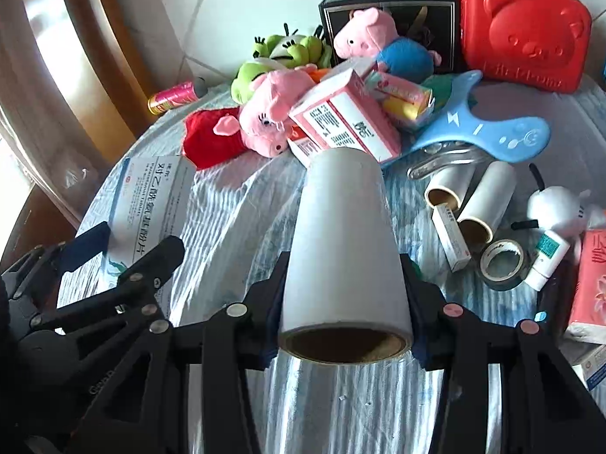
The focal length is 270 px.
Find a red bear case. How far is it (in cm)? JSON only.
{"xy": [525, 31], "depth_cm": 34.5}
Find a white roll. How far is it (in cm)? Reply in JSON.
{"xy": [346, 312], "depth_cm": 7.3}
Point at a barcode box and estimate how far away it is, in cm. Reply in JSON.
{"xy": [338, 113], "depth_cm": 28.8}
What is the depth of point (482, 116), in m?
0.412
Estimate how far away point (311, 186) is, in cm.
13.1
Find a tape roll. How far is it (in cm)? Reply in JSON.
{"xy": [503, 261], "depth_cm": 23.9}
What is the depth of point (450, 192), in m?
0.282
